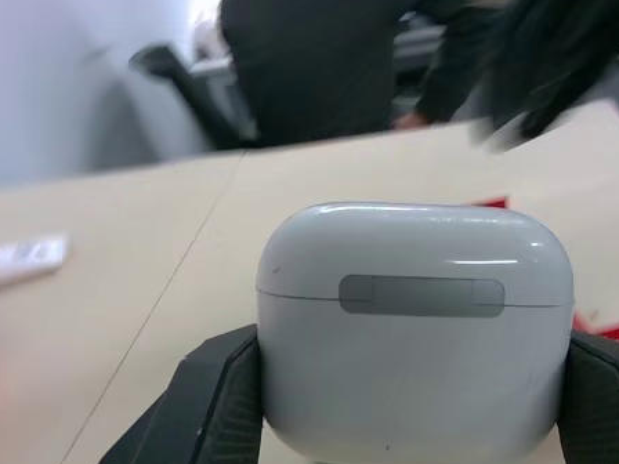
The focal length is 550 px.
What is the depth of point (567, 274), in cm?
8.8
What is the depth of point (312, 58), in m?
0.87
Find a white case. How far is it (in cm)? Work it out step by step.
Position in the image: (416, 321)
Edges: (259, 334), (568, 334)
Size in the image = 568 - 259 = 309 px
Physical size ~ 5.1 cm
Depth = focal length * physical size / size in the image = 550 * 5.1 / 309 = 9.1 cm
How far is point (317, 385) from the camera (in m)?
0.09
